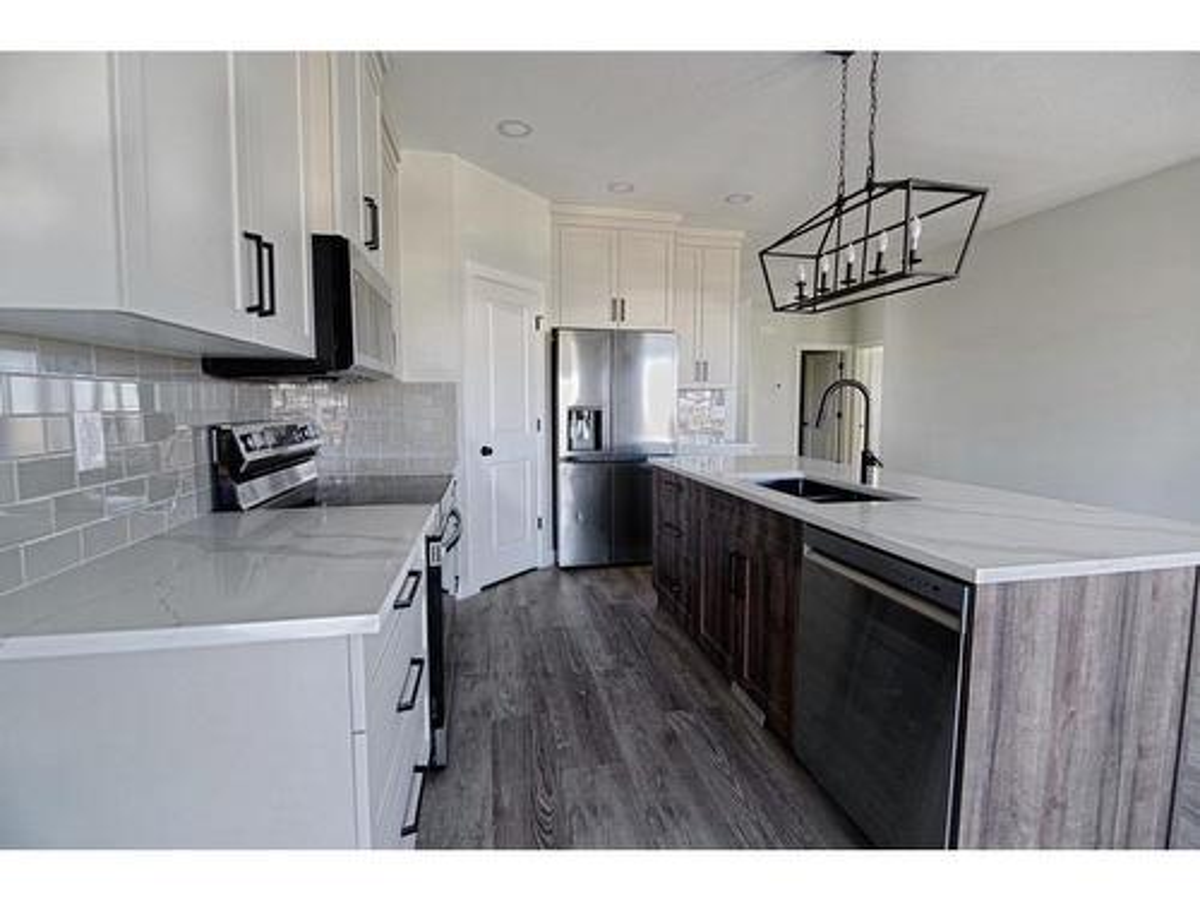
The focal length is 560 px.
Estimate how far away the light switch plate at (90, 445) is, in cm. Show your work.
Edge pixels: (86, 411), (92, 471)
True size ≈ 12.5 cm
Size in the image = sqrt((92 - 86)^2 + (471 - 411)^2) = 60 px
Depth = focal length * true size / size in the image = 560 * 12.5 / 60 = 116.7 cm
